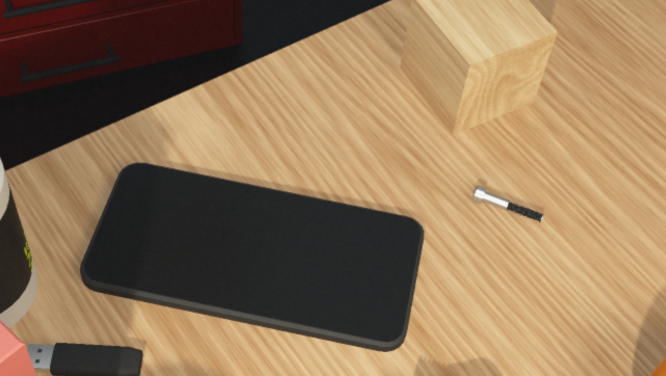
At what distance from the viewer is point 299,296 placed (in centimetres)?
48.2

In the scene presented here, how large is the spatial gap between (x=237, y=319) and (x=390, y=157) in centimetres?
13.0

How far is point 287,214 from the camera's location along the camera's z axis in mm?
510

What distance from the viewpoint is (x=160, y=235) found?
498 millimetres

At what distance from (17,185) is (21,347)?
0.784ft

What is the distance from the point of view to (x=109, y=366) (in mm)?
453

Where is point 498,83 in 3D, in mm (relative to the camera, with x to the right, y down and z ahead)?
(89, -56, 543)

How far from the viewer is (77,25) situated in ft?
5.089

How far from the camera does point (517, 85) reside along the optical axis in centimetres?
55.5

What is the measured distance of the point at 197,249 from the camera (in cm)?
49.4

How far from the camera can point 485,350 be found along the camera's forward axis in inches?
18.92

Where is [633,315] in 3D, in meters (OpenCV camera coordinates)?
(0.148, 0.063, 0.498)

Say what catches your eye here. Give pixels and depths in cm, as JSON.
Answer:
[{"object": "bolt", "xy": [504, 204], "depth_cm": 52.5}, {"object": "block", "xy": [476, 49], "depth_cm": 52.2}, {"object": "phone", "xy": [256, 257], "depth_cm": 49.4}]
